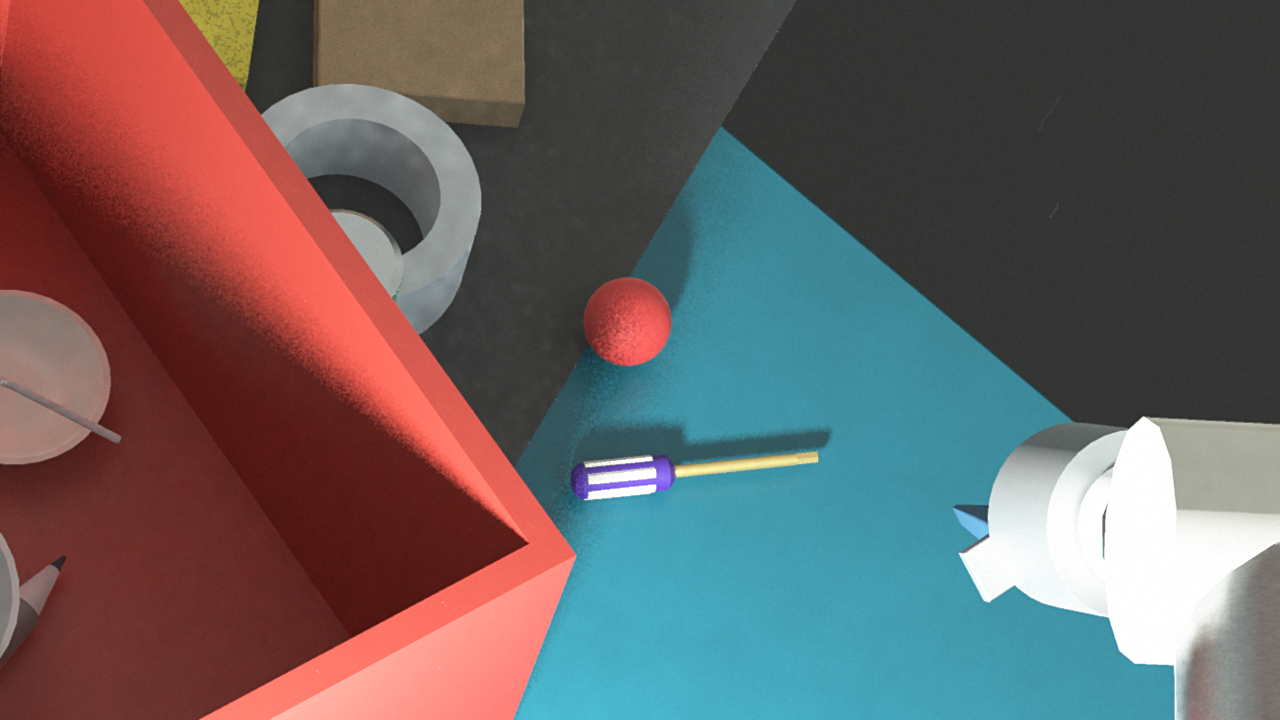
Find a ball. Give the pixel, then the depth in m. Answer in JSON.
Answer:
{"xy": [627, 321], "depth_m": 2.144}

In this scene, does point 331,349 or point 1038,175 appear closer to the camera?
point 331,349

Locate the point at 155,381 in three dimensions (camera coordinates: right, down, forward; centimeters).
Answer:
(-21.5, 1.0, 212.3)

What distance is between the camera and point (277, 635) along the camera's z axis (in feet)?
6.799

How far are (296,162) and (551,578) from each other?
0.364 meters

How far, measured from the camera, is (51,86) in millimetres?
2092

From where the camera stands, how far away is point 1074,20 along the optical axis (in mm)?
3245

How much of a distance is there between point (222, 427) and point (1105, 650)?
40.8cm

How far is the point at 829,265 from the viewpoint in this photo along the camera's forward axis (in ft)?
7.298

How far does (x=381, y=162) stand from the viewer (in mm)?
2184

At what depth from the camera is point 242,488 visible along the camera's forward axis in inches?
82.86

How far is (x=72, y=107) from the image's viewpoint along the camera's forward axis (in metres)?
2.081

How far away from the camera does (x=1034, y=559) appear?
190.3 cm

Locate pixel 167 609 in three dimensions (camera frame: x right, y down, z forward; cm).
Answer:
(-20.4, 10.8, 206.9)

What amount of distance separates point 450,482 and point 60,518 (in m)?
0.246

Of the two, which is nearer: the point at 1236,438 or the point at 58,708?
the point at 1236,438

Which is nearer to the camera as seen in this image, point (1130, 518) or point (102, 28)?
point (1130, 518)

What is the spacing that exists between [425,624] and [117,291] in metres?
0.353
